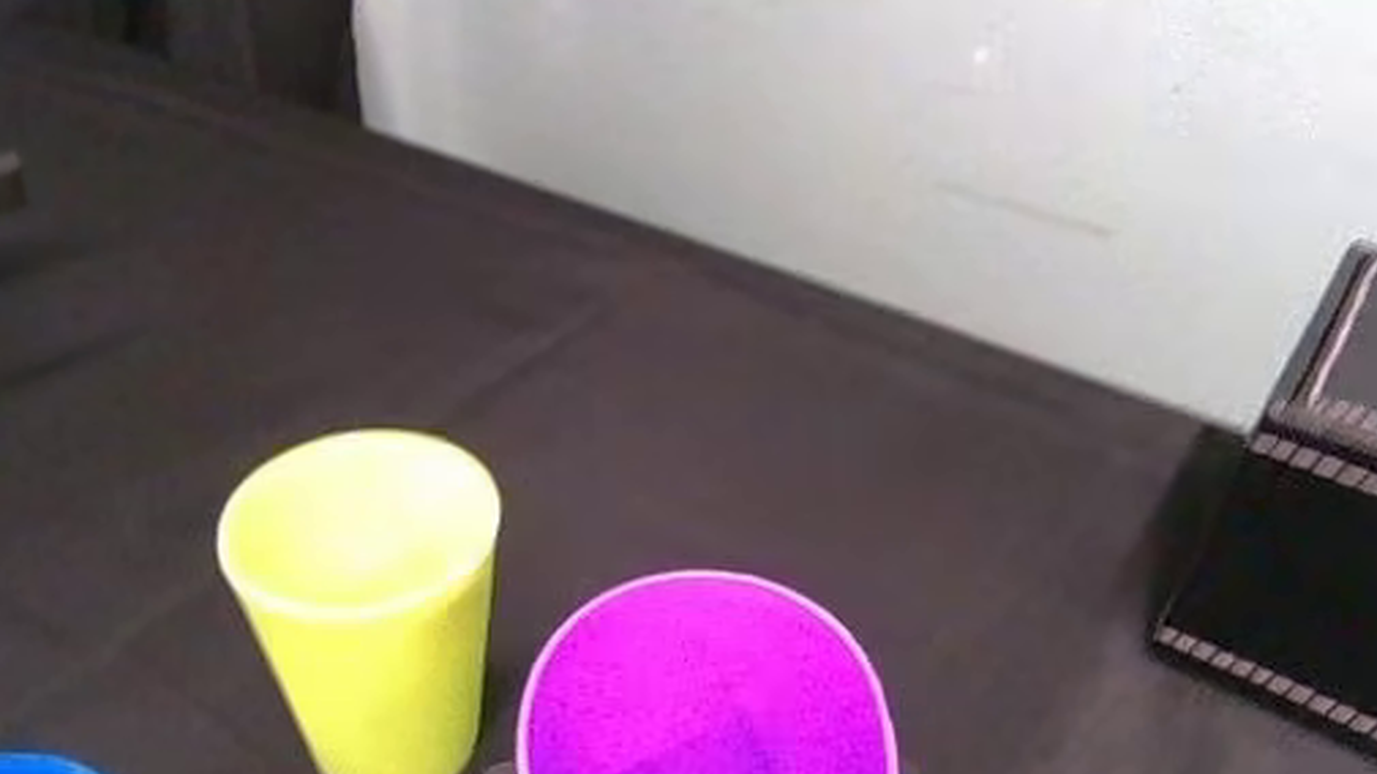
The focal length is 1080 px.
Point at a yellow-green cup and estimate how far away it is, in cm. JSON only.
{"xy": [358, 540], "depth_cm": 28.3}
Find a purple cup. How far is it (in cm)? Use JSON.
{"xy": [710, 769], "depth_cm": 19.7}
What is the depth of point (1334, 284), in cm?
33.1
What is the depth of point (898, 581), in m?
0.357
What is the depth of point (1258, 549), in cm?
29.2
